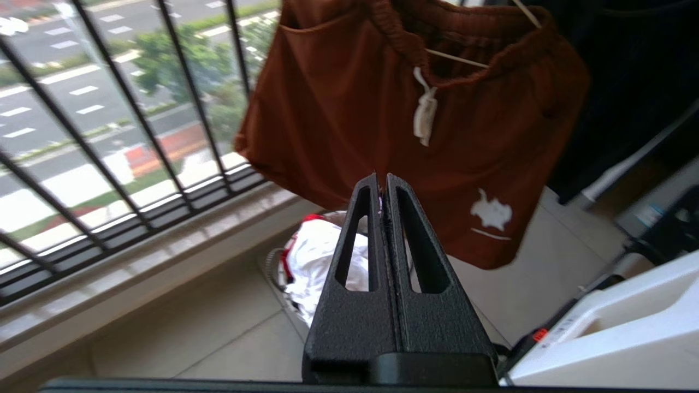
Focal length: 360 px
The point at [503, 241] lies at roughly 61 cm from the camera.
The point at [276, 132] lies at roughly 60 cm from the camera.
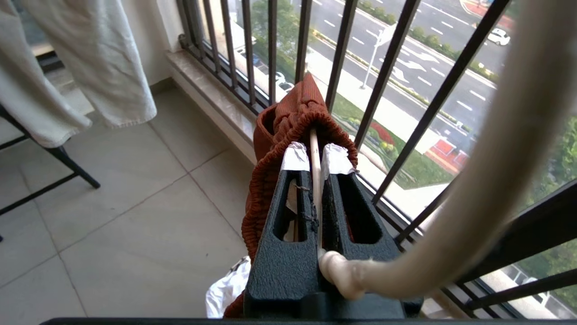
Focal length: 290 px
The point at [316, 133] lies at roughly 13 cm from the camera.
